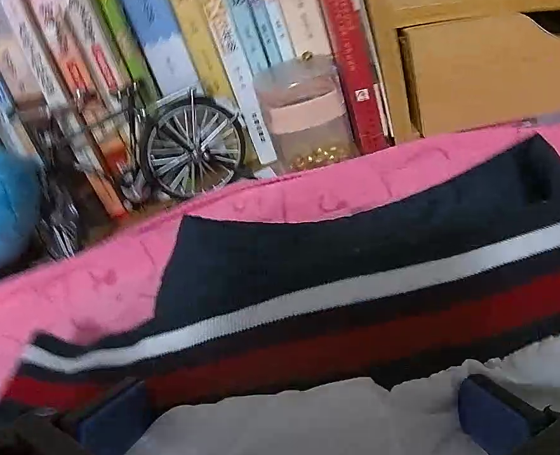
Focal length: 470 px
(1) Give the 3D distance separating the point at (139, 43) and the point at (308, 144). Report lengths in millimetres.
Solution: 129
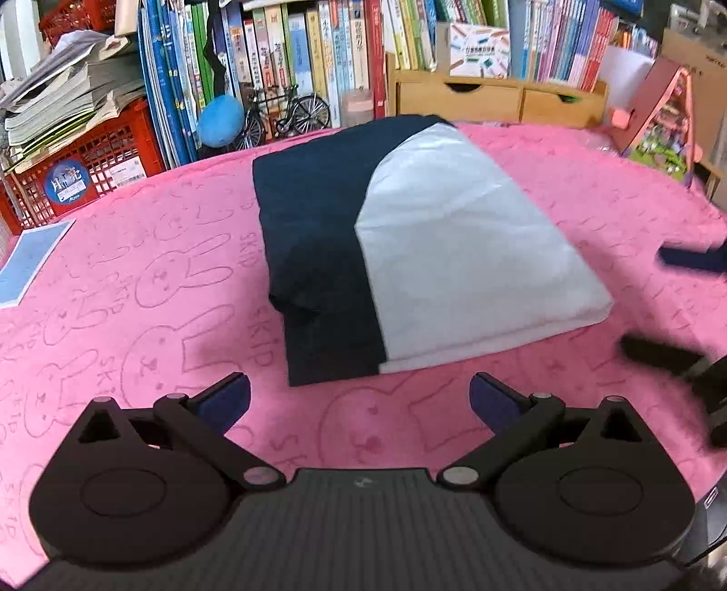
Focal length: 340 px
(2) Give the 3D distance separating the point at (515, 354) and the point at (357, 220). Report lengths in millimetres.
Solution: 144
